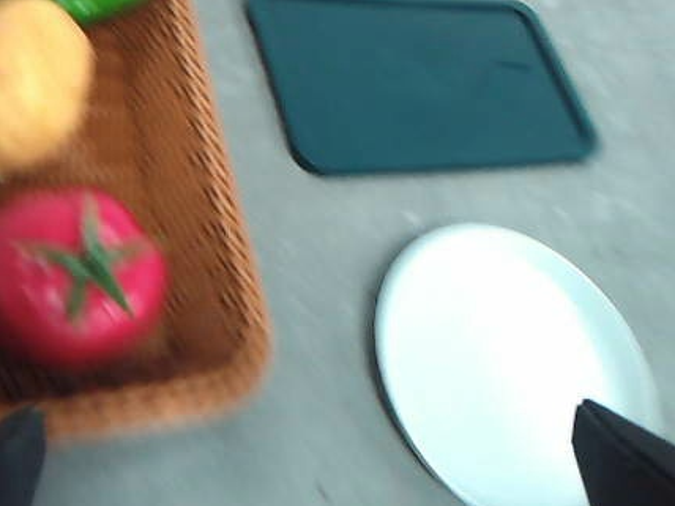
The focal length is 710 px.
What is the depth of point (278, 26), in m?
0.52
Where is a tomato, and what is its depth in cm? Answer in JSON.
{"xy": [63, 275], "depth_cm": 29.6}
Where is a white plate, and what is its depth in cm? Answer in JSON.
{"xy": [497, 336], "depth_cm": 45.4}
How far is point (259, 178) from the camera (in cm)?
45.0
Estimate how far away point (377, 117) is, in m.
0.51
